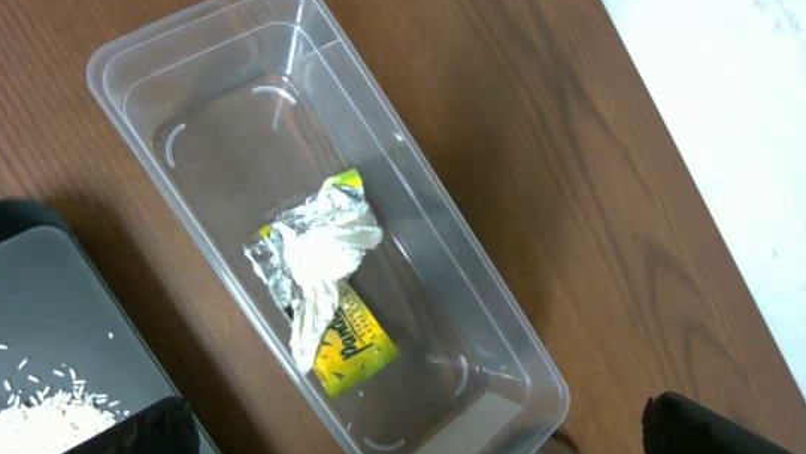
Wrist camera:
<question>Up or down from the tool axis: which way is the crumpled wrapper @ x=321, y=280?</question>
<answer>down</answer>
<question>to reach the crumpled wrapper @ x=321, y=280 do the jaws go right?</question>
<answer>nope</answer>
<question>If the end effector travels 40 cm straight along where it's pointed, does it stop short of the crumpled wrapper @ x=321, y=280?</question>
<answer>nope</answer>
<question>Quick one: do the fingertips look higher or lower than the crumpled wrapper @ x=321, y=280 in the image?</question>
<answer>lower</answer>
